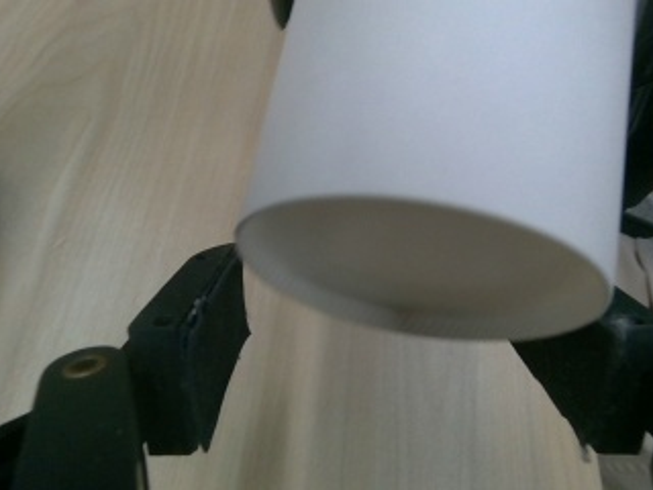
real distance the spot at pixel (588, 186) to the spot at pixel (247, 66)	20.0 centimeters
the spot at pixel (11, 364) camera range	14.3 centimeters
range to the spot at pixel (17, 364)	14.3 centimeters
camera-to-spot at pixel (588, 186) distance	6.0 centimeters
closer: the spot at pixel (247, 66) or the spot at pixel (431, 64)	The spot at pixel (431, 64)
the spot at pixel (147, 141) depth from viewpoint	19.1 centimeters
